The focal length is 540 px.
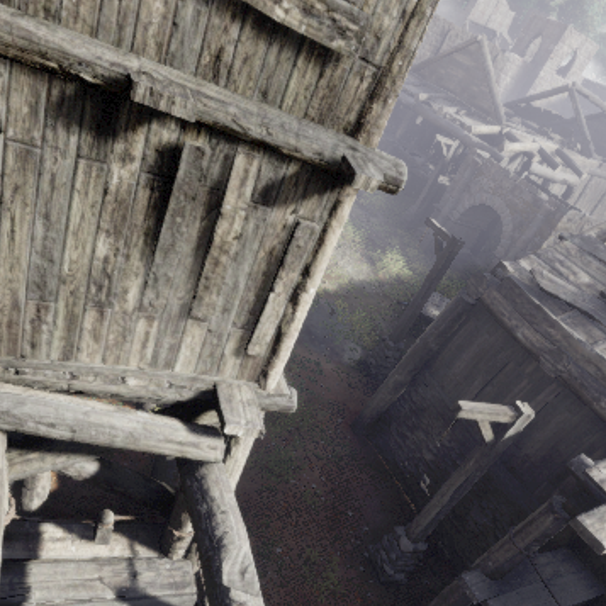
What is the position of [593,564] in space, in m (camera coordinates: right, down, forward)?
(5.08, 4.61, 9.24)

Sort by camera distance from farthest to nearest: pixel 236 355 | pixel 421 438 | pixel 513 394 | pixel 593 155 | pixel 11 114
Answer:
pixel 593 155 → pixel 421 438 → pixel 513 394 → pixel 236 355 → pixel 11 114

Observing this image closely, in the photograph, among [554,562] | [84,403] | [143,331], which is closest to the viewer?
[84,403]

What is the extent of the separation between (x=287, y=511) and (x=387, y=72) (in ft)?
29.7

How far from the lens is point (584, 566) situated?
935 centimetres

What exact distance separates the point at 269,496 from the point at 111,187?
857 cm

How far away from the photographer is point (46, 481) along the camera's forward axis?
342 inches

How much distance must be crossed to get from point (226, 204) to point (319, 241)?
1.04 metres

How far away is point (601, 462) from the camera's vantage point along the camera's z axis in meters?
7.44

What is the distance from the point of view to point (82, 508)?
9.32 m

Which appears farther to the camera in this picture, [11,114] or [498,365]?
[498,365]

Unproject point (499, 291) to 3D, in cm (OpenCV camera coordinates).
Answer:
(414, -20, 1172)

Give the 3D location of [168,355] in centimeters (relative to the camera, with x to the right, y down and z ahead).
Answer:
(-140, 56, 556)

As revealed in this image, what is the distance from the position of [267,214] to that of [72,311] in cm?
198

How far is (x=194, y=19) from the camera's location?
4050mm

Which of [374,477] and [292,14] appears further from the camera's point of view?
[374,477]

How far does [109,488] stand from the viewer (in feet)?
20.9

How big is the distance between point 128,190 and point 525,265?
383 inches

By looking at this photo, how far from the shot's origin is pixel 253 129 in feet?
14.7

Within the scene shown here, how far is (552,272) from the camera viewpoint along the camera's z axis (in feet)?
38.5

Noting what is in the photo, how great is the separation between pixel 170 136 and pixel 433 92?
31.7 meters

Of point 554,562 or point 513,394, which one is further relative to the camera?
point 513,394

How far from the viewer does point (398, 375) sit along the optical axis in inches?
524
